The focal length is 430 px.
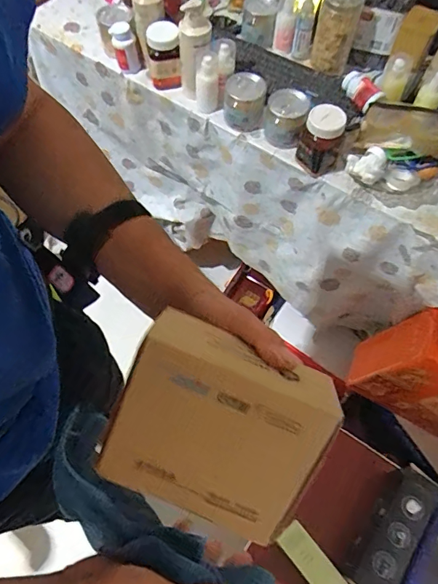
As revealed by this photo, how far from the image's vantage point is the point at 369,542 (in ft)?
2.138

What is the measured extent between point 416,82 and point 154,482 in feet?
3.050

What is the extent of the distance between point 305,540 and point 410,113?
29.70 inches

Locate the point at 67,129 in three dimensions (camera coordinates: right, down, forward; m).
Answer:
(-0.143, -0.153, 0.403)

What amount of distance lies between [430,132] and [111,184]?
63.3 cm

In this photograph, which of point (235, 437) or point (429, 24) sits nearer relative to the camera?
point (235, 437)

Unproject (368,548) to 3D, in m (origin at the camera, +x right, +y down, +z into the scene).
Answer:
(0.226, 0.389, 0.649)

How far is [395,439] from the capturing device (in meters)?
1.142

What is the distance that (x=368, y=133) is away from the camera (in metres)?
0.800

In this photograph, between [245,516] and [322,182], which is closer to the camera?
[245,516]

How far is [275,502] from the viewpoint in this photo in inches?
12.22

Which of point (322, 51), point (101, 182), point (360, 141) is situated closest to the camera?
point (101, 182)

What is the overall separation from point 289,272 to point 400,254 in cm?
30.9

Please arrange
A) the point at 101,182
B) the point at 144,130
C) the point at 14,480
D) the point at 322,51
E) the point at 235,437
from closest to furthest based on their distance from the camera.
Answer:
the point at 235,437 < the point at 101,182 < the point at 14,480 < the point at 322,51 < the point at 144,130

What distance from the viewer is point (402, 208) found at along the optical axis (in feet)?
2.602

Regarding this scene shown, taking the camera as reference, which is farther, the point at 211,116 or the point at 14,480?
the point at 211,116

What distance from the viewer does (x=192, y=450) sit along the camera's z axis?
308 mm

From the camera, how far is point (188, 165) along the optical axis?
3.468 ft

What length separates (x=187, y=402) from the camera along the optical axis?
0.298m

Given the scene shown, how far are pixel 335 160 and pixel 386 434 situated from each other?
0.754 metres

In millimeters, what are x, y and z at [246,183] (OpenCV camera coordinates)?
(62, -246, 970)

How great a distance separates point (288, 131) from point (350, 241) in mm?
257

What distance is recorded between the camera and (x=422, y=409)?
40.38 inches
